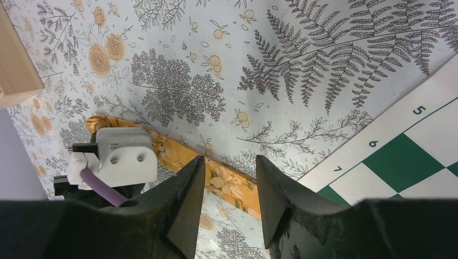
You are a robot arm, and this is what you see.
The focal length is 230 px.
- In the approach direction, what's the distance between the fingertips and the checkered board at [396, 162]?
- 15 millimeters
- Is the checkered board at [396, 162] leftward or rightward of the gripper?
- Right
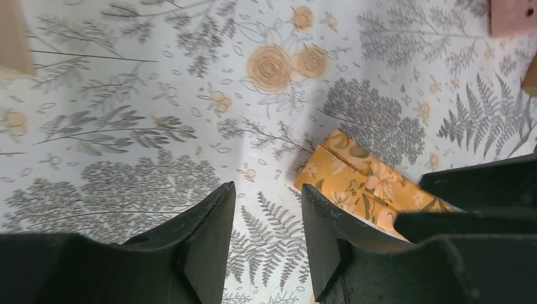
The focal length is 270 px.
- In the approach direction, what's the distance between the fingertips and the floral cloth at [189, 95]?
- 97 millimeters
- Is the floral cloth at [189, 95] leftward or rightward of the gripper?
- Left
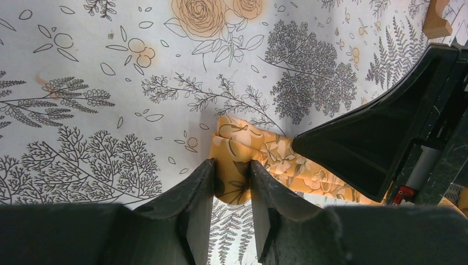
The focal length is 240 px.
- In the approach direction, what's the distance between the fingertips and the wooden block at [436, 27]?
- 227 millimeters
- Is the wooden block at [436, 27] leftward or rightward of the gripper?
- Right
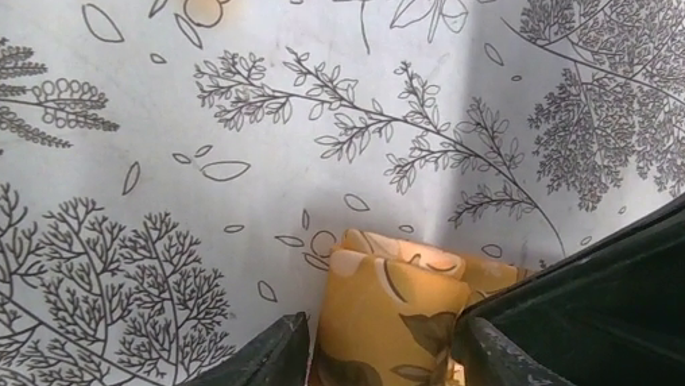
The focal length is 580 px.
- In the approach direction, what's the distance between the fingertips and the floral cloth at [131, 103]?
- 23 millimeters
- Is the floral cloth at [131, 103] leftward or rightward of the gripper?
- Left
